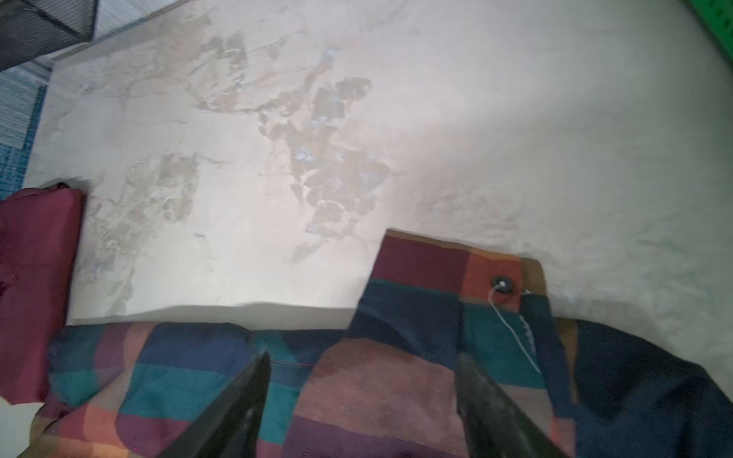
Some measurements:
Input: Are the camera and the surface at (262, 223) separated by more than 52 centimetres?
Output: No
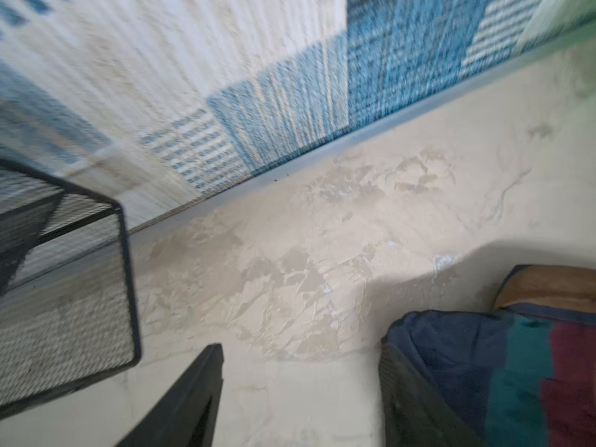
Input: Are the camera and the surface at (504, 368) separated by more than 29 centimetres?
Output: No
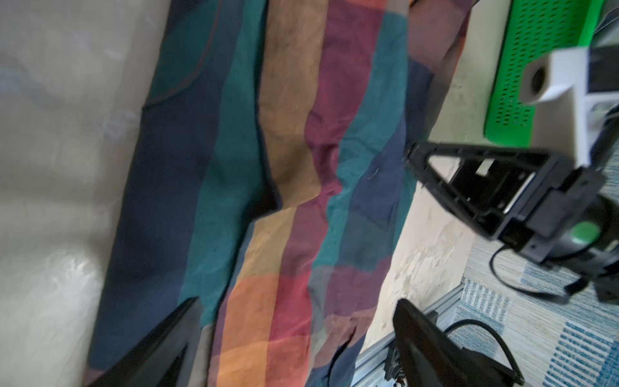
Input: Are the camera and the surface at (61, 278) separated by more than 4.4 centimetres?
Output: Yes
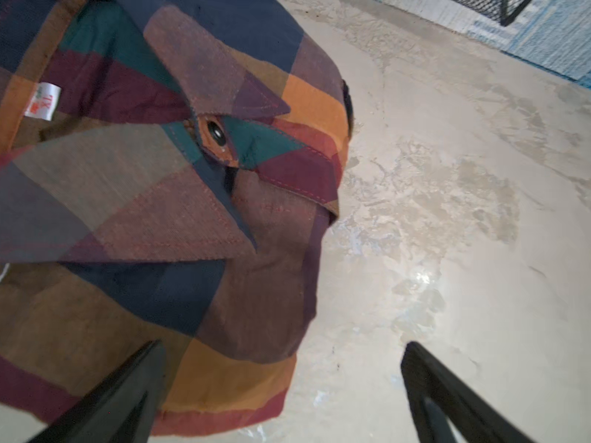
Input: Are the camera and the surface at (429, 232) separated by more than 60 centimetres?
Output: No
